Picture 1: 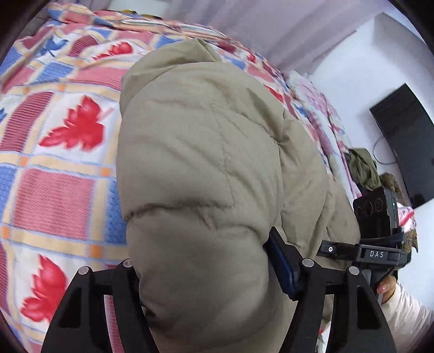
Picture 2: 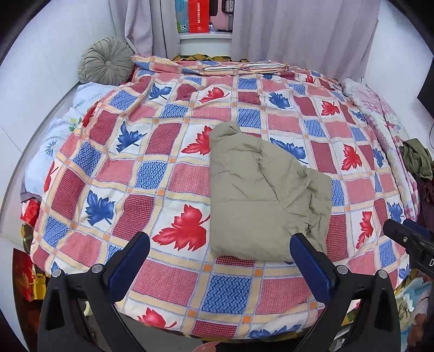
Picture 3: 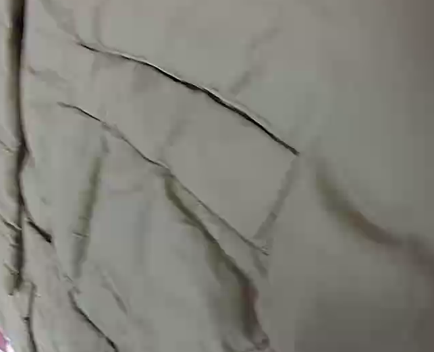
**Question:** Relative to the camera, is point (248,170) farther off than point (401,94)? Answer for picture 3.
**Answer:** Yes.

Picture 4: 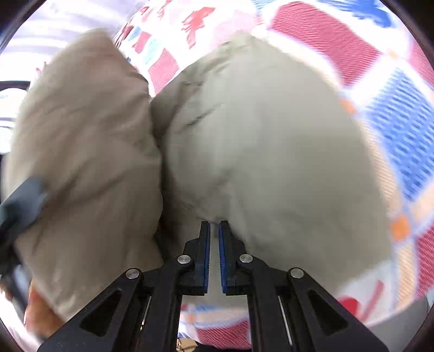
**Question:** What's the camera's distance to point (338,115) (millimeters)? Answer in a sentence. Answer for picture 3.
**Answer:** Point (338,115) sits 92 mm from the camera.

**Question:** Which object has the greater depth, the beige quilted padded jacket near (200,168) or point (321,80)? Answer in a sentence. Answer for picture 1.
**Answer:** Of the beige quilted padded jacket near (200,168) and point (321,80), the camera is farther from point (321,80).

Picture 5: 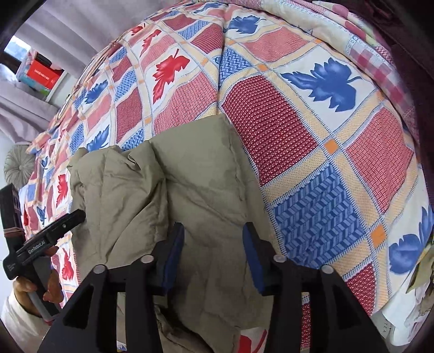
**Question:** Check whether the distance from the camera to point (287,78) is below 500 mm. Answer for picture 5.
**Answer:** Yes.

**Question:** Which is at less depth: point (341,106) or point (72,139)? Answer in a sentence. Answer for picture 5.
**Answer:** In the comparison between point (341,106) and point (72,139), the closer to the camera is point (341,106).

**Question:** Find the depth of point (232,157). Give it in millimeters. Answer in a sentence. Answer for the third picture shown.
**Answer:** The scene depth at point (232,157) is 127 mm.

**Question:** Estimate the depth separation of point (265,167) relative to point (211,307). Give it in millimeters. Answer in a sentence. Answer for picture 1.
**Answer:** Depth-wise, point (265,167) exceeds point (211,307) by 33 mm.

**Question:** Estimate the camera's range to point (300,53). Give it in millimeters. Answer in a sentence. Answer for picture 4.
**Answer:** Point (300,53) is at a depth of 120 mm.

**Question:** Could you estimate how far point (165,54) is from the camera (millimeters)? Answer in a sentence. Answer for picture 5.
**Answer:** Looking through the camera, point (165,54) is about 333 mm away.

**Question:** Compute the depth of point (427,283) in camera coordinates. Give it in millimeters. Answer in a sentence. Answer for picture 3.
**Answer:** Point (427,283) has a depth from the camera of 78 mm.

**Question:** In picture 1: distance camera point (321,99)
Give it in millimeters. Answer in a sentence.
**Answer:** The distance between the lens and point (321,99) is 829 mm.

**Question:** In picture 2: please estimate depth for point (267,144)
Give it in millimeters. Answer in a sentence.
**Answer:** The image puts point (267,144) at a depth of 389 mm.

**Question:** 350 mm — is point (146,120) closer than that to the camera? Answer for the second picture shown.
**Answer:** No.

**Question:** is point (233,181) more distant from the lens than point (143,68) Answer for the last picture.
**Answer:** No.

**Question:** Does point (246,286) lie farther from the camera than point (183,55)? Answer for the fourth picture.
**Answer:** No.

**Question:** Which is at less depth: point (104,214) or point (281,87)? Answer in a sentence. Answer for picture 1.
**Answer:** In the depth comparison of point (104,214) and point (281,87), the closer one is point (104,214).

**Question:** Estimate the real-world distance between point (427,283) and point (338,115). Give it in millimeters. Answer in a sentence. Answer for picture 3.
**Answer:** The vector from point (427,283) to point (338,115) has a length of 42 mm.

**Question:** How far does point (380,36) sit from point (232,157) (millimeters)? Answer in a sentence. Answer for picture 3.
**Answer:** In the real scene, point (232,157) and point (380,36) are separated by 61 mm, point to point.

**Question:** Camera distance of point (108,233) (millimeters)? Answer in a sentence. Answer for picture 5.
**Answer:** From the look of it, point (108,233) is 140 mm from the camera.

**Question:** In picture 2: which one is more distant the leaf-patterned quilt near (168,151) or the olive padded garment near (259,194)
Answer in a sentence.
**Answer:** Between the leaf-patterned quilt near (168,151) and the olive padded garment near (259,194), the object deeper in the scene is the leaf-patterned quilt.

